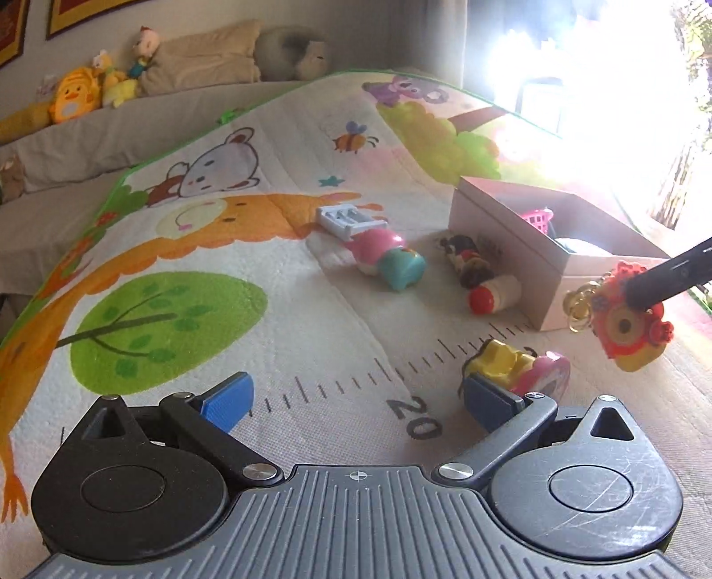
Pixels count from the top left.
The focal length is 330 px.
For a 5 cm opening, is the small red-capped bottle at [494, 294] narrow enough? (yes/no) Answer: yes
Depth reading at the play mat at [223, 276]? No need to be exact. Tell me briefly. Answer: Looks like 27 cm.
Distance, the box at [503, 250] to the play mat at [223, 276]? No need to be exact. Tell me briefly. Answer: Just about 25 cm.
